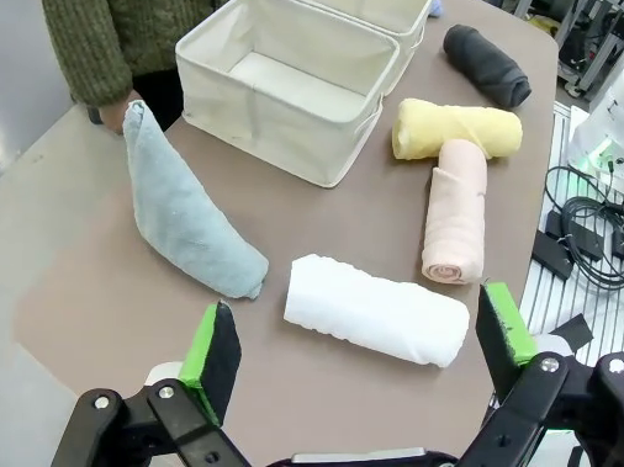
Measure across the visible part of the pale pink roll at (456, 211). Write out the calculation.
Real size: about 7.7 cm
Edge pixels: (428, 210), (484, 212)
Apparent size = sqrt((484 - 428)^2 + (212 - 210)^2) = 56 px
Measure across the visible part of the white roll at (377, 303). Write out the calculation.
Real size: about 8.2 cm
Edge pixels: (364, 347), (385, 278)
Apparent size = sqrt((385 - 364)^2 + (347 - 278)^2) = 72 px
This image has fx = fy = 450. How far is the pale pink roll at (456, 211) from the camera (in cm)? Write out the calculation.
Distance from the camera = focal length * real size / apparent size = 450 * 7.7 / 56 = 61.9 cm
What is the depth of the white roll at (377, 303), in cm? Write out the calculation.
Distance from the camera = focal length * real size / apparent size = 450 * 8.2 / 72 = 51.2 cm
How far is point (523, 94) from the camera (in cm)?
77.3
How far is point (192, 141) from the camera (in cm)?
67.7
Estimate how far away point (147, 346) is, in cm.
49.0
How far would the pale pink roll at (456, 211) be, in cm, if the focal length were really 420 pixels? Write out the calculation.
Distance from the camera = focal length * real size / apparent size = 420 * 7.7 / 56 = 57.8 cm
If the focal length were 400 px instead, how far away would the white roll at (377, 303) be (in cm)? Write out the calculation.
Distance from the camera = focal length * real size / apparent size = 400 * 8.2 / 72 = 45.6 cm
